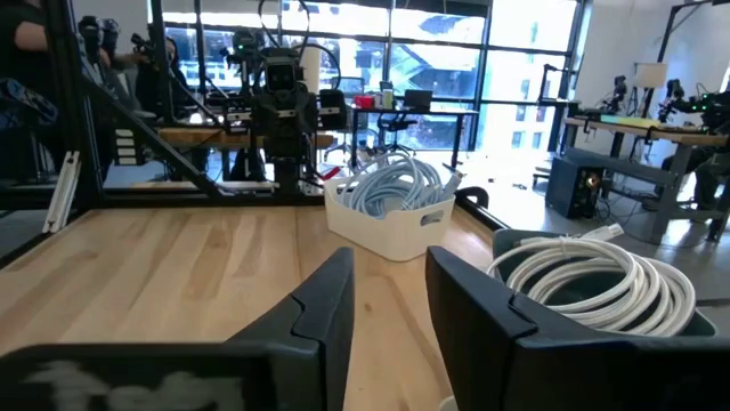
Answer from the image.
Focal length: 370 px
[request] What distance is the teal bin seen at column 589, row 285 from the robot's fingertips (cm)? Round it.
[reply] Looks like 39 cm.
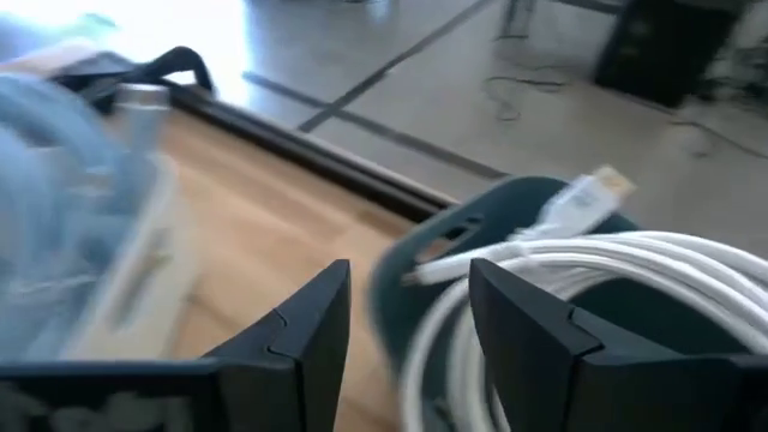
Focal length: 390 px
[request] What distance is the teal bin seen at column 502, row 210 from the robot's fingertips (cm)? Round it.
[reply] Looks like 14 cm.
